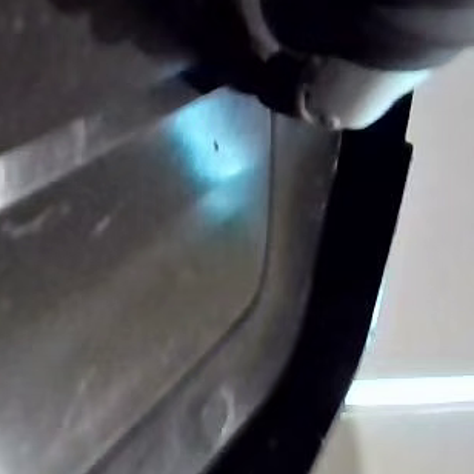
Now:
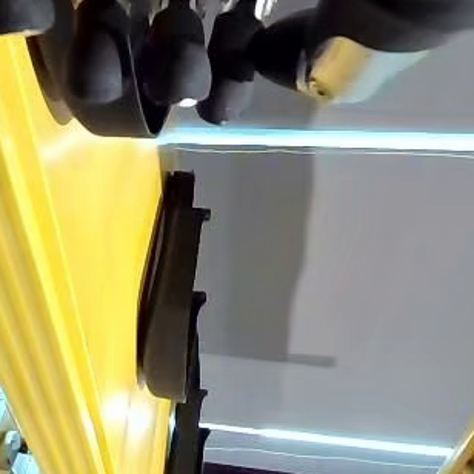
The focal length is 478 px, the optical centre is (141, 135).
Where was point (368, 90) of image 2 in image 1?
moved
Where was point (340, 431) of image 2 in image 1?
out of view
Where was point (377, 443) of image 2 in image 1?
out of view
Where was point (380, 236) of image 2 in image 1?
out of view
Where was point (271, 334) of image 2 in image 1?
out of view
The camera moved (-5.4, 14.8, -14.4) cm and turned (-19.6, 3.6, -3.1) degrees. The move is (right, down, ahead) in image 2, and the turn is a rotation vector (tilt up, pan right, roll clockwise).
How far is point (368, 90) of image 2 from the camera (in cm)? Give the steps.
In image 1: it moved, so can't triangulate
Estimated depth ≈ 9.4 cm
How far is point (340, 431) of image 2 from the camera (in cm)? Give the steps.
In image 1: out of view, so can't triangulate
Estimated depth ≈ 165.5 cm
